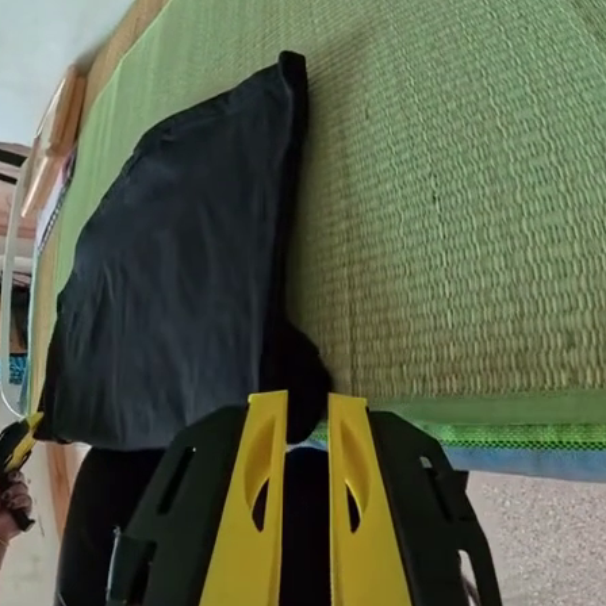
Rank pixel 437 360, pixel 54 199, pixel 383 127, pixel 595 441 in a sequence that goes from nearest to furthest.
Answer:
pixel 595 441 < pixel 437 360 < pixel 383 127 < pixel 54 199

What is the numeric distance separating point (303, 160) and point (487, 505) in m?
0.829

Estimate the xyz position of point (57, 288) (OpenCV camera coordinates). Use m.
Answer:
(-0.695, -0.076, 0.970)

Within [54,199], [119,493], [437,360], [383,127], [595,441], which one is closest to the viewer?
[595,441]

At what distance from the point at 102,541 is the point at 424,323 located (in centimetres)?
56.2

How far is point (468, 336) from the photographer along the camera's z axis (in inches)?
7.87

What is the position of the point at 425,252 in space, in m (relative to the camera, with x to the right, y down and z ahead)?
(0.075, -0.034, 0.232)

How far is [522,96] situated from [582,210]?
0.289 feet

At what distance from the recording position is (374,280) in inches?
10.05

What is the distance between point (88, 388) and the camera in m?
0.573

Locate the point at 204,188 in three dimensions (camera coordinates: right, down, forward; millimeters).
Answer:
(-103, -125, 401)

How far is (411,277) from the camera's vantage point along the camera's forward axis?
0.235 m

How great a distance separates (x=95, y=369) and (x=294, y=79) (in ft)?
1.667

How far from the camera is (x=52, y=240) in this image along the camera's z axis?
3.697 ft

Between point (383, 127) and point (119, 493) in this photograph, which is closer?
point (383, 127)

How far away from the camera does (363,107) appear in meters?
0.295

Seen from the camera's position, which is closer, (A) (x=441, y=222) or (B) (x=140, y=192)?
(A) (x=441, y=222)

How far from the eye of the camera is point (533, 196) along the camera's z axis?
19.0 cm

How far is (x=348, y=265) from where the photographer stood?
0.274 metres

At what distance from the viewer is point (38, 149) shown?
4.238ft

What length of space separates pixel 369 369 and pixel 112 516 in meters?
0.498

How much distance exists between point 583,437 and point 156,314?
43.3cm

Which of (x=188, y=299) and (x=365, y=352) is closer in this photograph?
(x=365, y=352)
